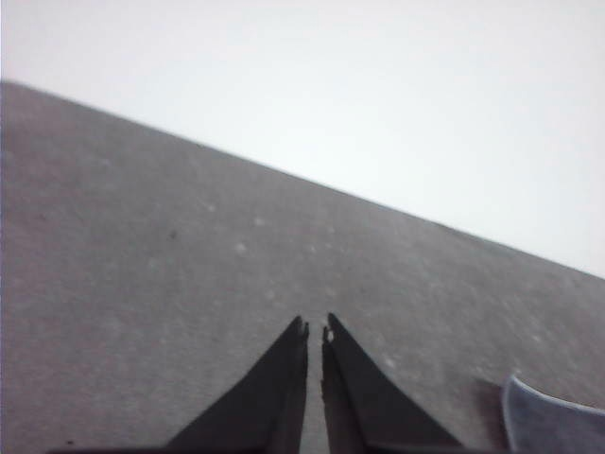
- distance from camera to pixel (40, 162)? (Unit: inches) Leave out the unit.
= 20.1
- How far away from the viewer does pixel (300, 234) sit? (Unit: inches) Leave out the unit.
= 23.7
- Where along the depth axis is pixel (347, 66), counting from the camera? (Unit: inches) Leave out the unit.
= 26.4
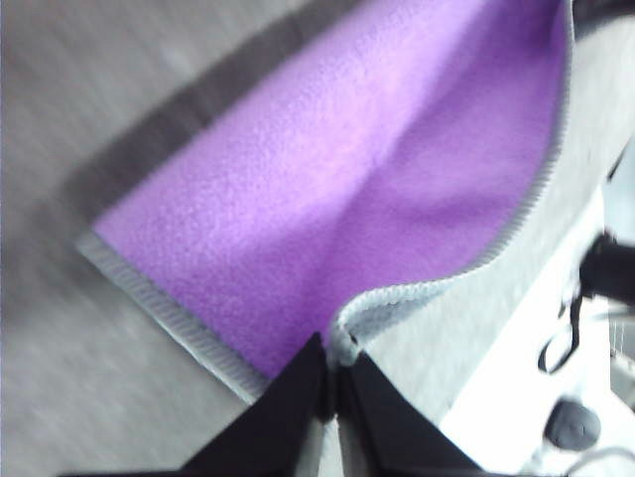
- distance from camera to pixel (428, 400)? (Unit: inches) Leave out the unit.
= 11.7
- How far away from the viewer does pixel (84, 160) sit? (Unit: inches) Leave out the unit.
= 4.9
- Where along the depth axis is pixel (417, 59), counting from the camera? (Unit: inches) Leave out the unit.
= 7.7
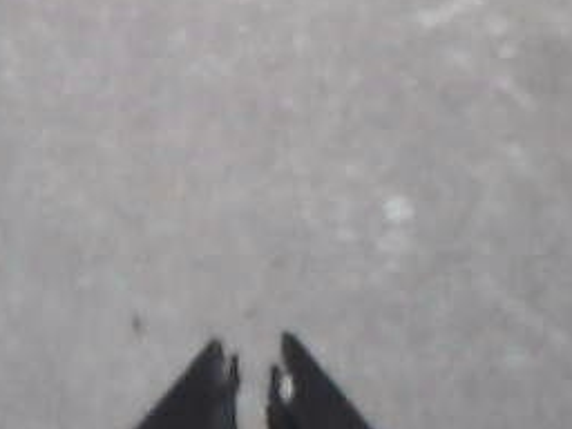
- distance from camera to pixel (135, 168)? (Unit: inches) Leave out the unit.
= 11.6
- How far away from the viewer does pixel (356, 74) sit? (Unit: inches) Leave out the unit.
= 13.5
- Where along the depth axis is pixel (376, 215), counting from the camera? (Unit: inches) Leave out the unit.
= 11.6
